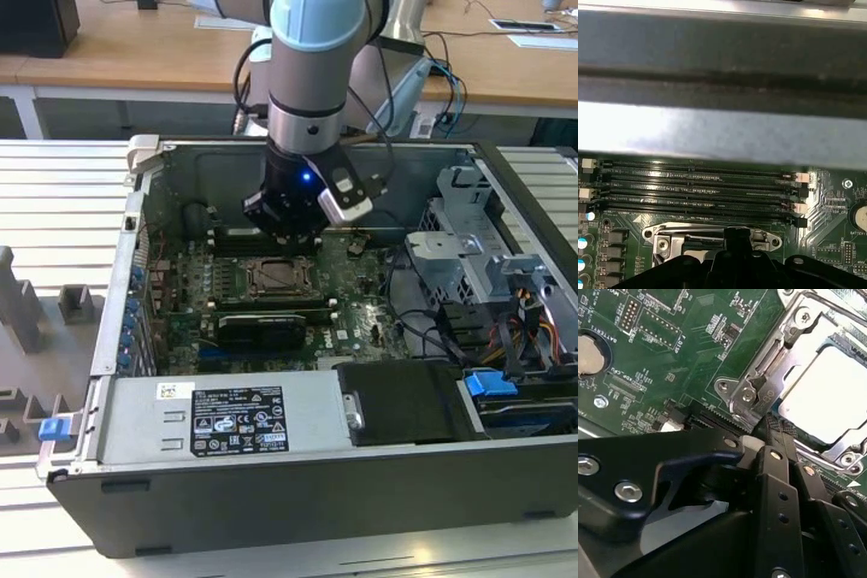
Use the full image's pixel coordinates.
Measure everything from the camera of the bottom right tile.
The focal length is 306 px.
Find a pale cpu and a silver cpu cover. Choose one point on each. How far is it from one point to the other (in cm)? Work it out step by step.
Pale cpu: pixel (834, 392), depth ~ 15.0 cm
Silver cpu cover: pixel (788, 333), depth ~ 13.9 cm
Offset across the image ~ 3.5 cm
Depth offset = 15.0 - 13.9 = 1.1 cm
Distance = sqrt(offset across the image**2 + depth offset**2) = sqrt(3.5**2 + 1.1**2) = 3.7 cm
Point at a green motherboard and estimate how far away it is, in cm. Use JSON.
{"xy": [662, 345], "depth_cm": 14.9}
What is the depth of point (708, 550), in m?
0.070
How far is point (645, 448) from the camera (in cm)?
8.7
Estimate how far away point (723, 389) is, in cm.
16.0
